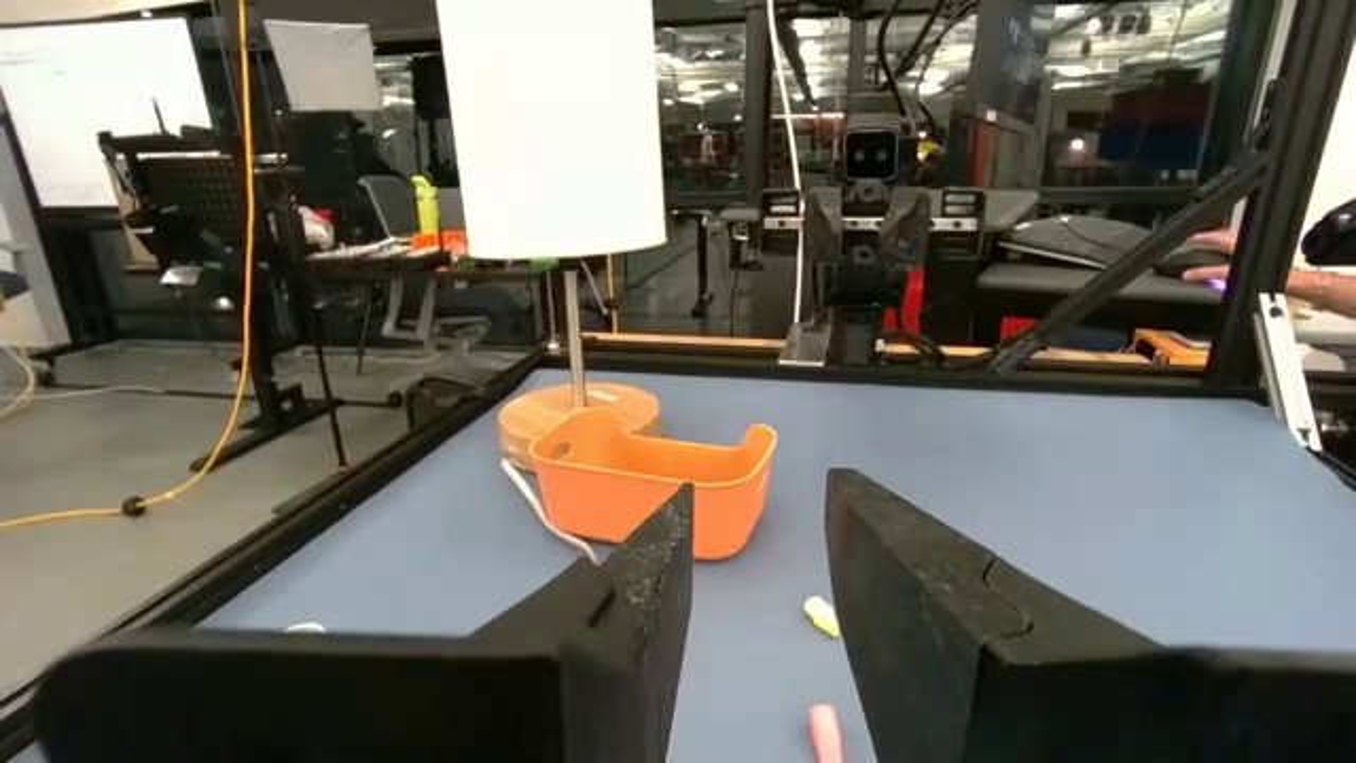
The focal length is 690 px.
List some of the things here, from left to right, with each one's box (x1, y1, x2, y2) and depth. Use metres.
gray office chair: [358, 176, 492, 401], 2.790 m
yellow bottle: [411, 176, 439, 235], 2.624 m
white table lamp: [436, 0, 667, 466], 0.463 m
orange plastic basket: [530, 409, 778, 560], 0.427 m

